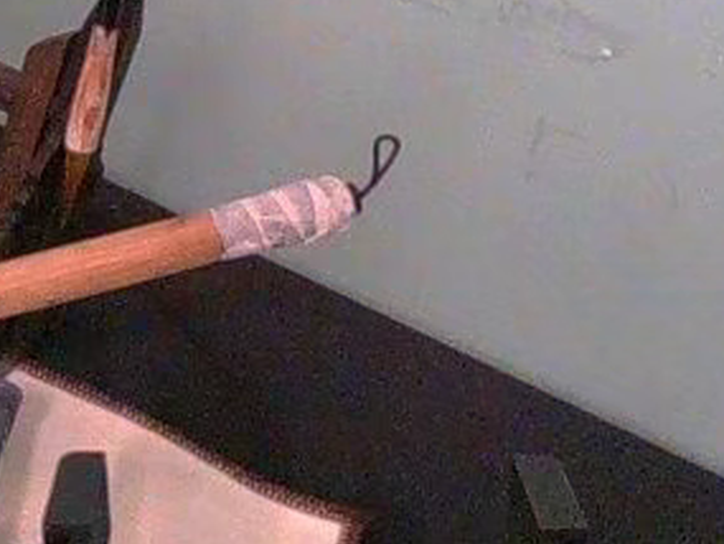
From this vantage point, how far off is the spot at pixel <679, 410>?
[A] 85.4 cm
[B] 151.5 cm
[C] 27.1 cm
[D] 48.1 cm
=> [D] 48.1 cm
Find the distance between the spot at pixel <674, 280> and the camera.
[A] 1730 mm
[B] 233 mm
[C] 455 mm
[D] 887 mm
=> [C] 455 mm
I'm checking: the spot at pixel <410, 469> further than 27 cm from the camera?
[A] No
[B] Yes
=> [B] Yes
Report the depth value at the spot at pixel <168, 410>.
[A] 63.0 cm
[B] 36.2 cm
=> [B] 36.2 cm
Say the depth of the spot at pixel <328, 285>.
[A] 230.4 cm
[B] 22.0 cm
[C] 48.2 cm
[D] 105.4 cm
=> [C] 48.2 cm
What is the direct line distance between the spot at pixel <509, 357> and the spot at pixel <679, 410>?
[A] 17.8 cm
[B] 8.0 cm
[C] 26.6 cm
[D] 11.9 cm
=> [B] 8.0 cm
